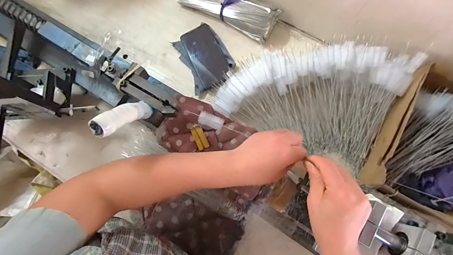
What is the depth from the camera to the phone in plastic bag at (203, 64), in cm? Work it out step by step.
Edge pixels: (189, 30), (218, 86)
Physical size across the view: about 15.2 cm
Size in the image = sqrt((218 - 189)^2 + (86 - 30)^2) = 63 px
Focal length: about 220 px
Depth = focal length * physical size / size in the image = 220 * 15.2 / 63 = 53.1 cm
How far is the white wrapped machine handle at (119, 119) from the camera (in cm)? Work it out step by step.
Edge pixels: (91, 130), (148, 105)
Physical size across the view: about 8.3 cm
Size in the image = sqrt((148 - 91)^2 + (130 - 105)^2) = 62 px
Depth = focal length * physical size / size in the image = 220 * 8.3 / 62 = 29.5 cm
